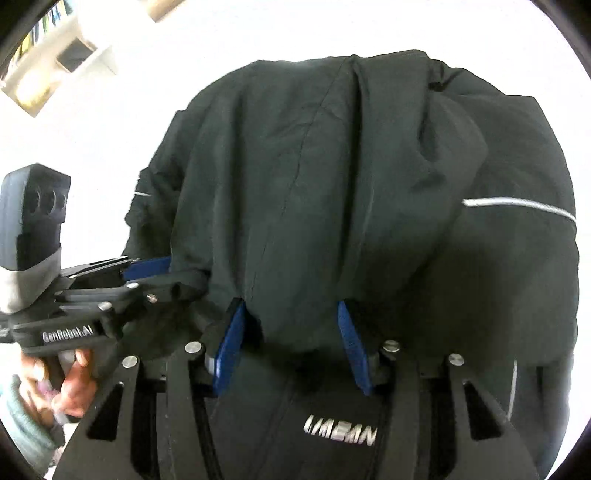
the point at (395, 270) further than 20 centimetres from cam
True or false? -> false
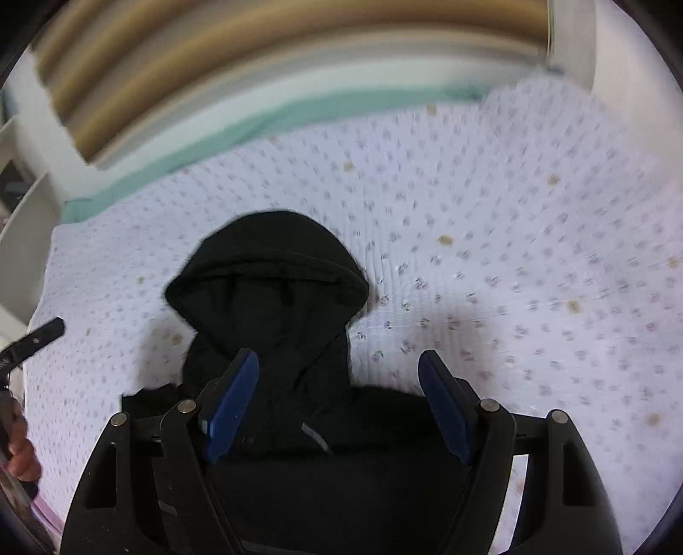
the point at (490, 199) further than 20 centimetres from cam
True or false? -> true
